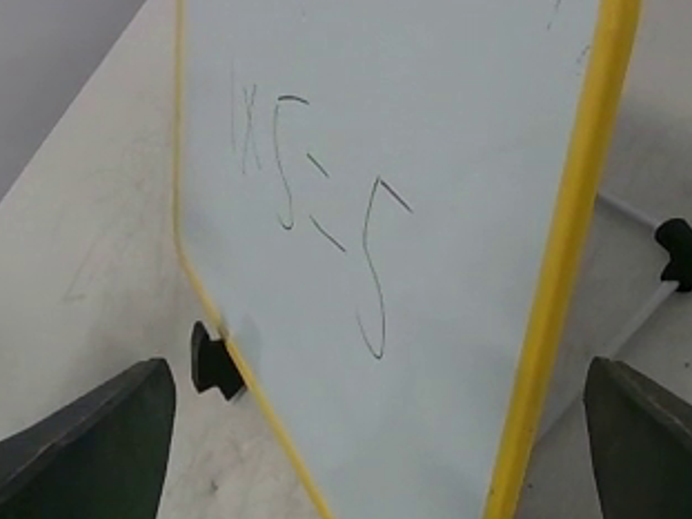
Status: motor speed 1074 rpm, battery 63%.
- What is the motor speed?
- The motor speed is 1074 rpm.
- Pick the farther one: the surface at 99,350 or the surface at 5,339. Answer in a sentence.
- The surface at 5,339 is further away.
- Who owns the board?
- Can't tell from the photo.
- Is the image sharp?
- No, it's a bit soft.
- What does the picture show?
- A white board with a yellow edge and dark handwritten marks stands on a pale, scuffed surface, with two dark gripper fingers at the sides of the view.
- How far back from the lens is the surface at 107,41? Tell me briefly.
- Estimated at 85.7 cm.
- Estimate the camera's range to the whiteboard seen at 381,139. Answer in a sentence.
- It's about 23.6 cm away.
